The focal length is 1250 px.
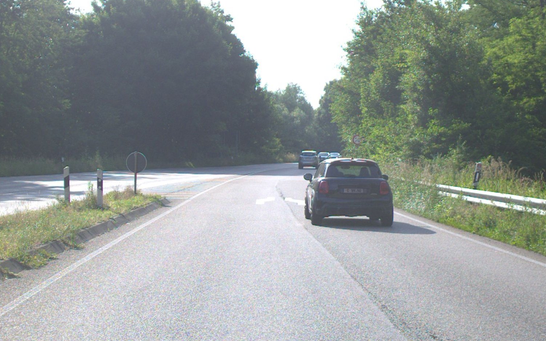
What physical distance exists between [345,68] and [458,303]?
64.0 metres

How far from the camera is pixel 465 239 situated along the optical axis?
79.1 feet

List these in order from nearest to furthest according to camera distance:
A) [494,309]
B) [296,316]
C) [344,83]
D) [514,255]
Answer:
1. [296,316]
2. [494,309]
3. [514,255]
4. [344,83]

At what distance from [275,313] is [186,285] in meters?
2.70

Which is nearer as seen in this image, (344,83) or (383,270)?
(383,270)

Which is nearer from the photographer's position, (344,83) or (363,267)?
(363,267)

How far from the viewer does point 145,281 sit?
1488cm

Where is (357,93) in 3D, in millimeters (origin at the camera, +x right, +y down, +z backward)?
(5120, -4651, -75491)

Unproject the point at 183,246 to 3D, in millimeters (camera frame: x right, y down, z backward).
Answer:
(-1476, 1242, -20596)

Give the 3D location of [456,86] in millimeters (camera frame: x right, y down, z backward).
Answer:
(7645, -3505, -52377)

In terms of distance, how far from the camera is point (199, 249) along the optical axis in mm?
19843

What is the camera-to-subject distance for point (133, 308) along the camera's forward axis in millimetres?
12439

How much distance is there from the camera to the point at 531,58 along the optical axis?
6687cm

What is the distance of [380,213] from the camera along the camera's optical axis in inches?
997

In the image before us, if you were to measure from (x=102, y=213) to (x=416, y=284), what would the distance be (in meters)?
12.6

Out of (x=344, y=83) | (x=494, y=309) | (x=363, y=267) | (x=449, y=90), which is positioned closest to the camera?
(x=494, y=309)

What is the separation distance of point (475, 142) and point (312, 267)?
3359 centimetres

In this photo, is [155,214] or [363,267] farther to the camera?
[155,214]

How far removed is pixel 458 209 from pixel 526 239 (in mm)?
7326

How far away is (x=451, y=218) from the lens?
29.3m

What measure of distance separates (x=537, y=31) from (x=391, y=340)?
200ft

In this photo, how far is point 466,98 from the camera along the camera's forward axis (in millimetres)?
52241

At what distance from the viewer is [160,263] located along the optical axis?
1717 cm
